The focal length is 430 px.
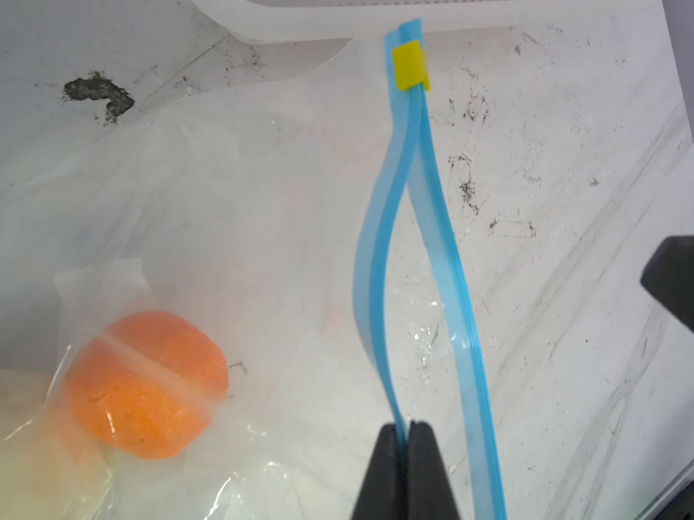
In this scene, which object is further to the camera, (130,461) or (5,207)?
(130,461)

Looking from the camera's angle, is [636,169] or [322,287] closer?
[322,287]

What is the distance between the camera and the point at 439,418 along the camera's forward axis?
330mm

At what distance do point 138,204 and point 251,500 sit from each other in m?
0.177

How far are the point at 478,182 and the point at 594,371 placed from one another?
0.207 m

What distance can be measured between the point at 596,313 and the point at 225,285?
0.333 metres

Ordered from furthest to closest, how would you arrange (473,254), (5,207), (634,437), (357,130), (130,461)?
(634,437)
(473,254)
(357,130)
(130,461)
(5,207)

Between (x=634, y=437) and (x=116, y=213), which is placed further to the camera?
(x=634, y=437)

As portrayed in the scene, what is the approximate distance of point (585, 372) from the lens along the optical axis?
0.384 m

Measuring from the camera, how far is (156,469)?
0.268 metres

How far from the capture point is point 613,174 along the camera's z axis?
401mm

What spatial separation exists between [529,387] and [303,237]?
0.749 ft

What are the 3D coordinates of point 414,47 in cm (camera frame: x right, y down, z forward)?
(1.4, -4.1, 8.3)

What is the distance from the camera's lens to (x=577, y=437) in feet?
1.243

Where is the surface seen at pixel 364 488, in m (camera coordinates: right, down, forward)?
(0.004, 0.037, 0.080)

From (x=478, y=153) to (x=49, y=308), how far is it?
29.8cm

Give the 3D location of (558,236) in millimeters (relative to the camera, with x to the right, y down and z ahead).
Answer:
(197, -20, 374)

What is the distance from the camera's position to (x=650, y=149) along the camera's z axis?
0.422 meters

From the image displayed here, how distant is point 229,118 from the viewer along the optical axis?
0.907 ft

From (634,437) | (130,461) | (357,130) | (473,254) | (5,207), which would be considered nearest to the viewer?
(5,207)

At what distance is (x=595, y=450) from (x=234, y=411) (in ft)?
1.065

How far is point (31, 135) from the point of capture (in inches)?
9.65

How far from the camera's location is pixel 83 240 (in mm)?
254
